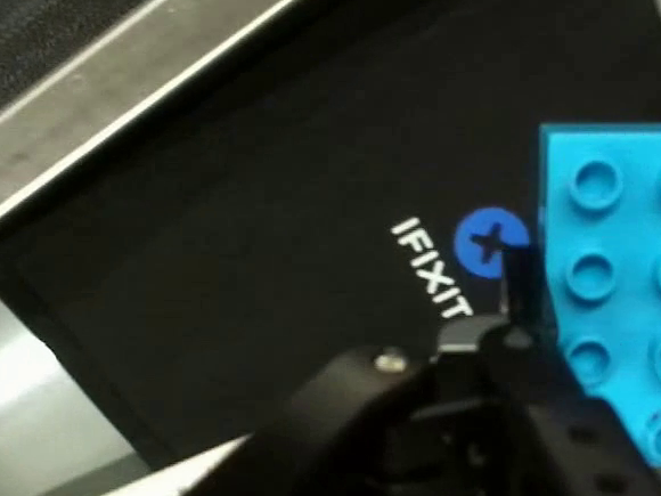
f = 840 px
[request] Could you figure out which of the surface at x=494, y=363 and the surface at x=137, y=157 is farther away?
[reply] As for the surface at x=494, y=363 and the surface at x=137, y=157, the farther away is the surface at x=137, y=157.
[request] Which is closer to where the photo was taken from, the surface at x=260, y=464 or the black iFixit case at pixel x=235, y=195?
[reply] The nearer to the camera, of the surface at x=260, y=464 and the black iFixit case at pixel x=235, y=195, is the surface at x=260, y=464.
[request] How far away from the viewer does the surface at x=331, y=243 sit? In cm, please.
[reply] From the viewpoint of this photo, the surface at x=331, y=243 is 26.0 centimeters away.
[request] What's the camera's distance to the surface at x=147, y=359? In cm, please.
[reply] The surface at x=147, y=359 lies at roughly 28.1 centimeters from the camera.
